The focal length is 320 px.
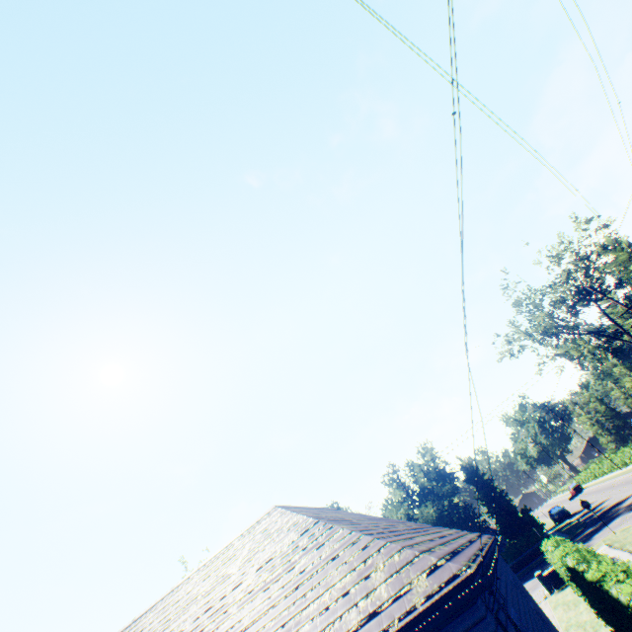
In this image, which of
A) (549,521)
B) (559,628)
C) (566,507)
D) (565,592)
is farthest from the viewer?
(566,507)

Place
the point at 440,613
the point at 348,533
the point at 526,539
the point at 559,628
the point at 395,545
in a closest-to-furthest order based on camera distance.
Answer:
the point at 440,613 < the point at 395,545 < the point at 348,533 < the point at 559,628 < the point at 526,539

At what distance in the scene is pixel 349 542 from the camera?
6762 millimetres

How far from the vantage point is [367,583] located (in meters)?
5.48

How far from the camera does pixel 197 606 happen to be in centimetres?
919

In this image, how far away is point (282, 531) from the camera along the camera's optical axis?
9336mm

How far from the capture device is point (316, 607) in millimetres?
5848

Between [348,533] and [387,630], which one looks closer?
[387,630]

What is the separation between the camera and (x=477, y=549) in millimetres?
6898

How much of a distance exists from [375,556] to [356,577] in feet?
1.58

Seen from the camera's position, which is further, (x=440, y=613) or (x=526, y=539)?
(x=526, y=539)

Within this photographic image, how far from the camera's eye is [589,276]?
3653cm

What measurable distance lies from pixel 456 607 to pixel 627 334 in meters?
46.6

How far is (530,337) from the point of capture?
41000 millimetres

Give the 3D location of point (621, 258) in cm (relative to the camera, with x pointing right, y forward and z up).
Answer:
(2184, 2258, 413)

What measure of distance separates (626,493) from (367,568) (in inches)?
1430

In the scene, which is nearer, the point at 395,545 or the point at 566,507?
the point at 395,545

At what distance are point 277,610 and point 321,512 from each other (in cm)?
551

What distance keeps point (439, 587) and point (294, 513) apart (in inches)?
245

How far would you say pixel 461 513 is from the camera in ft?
114

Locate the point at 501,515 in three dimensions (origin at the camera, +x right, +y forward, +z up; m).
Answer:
(19.92, 34.00, -21.52)

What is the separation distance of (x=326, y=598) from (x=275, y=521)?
4.93 m

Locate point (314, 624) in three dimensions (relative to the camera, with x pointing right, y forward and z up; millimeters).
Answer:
(-26, 5547, -5417)
